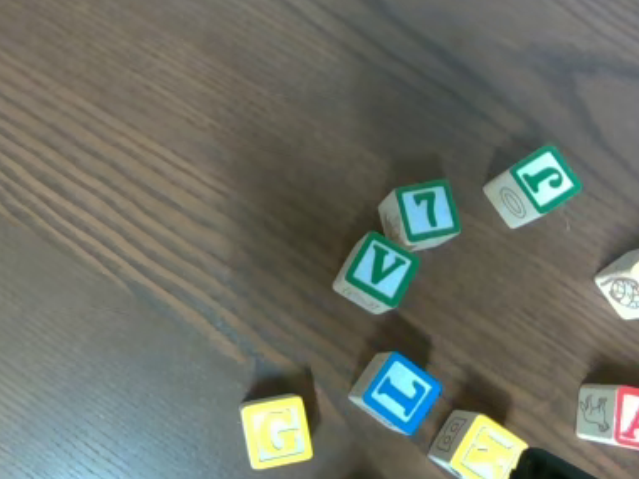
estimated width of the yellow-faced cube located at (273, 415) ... 3.1 cm.
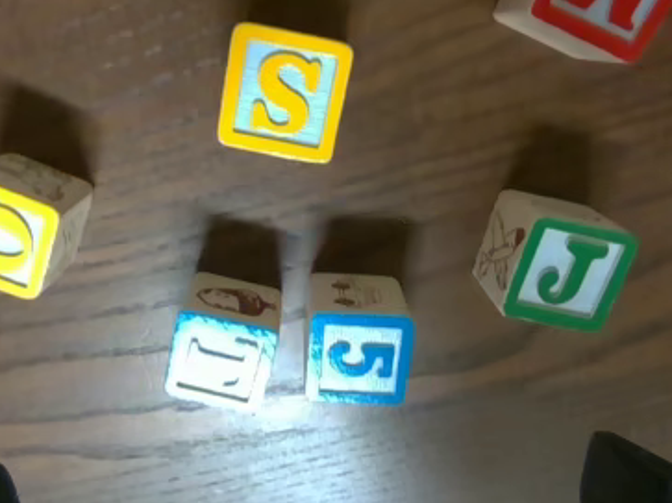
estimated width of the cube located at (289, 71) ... 2.9 cm.
